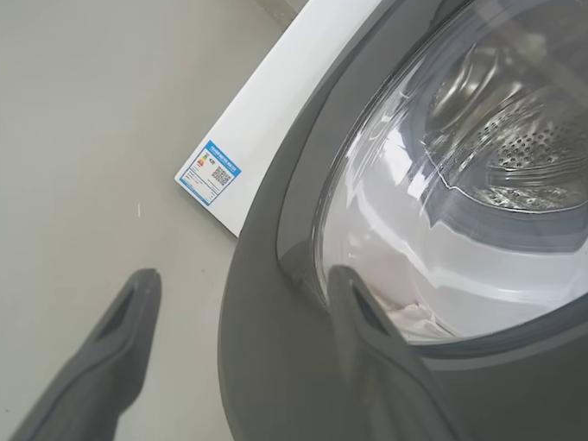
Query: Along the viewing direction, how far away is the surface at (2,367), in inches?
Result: ~18 in
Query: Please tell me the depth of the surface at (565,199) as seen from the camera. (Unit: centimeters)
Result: ~57 cm
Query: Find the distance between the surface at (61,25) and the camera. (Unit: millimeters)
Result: ~799 mm
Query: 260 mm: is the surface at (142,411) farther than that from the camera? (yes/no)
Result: yes
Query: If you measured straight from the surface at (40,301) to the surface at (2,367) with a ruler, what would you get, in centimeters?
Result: ~10 cm
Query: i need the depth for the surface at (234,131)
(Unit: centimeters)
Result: ~64 cm
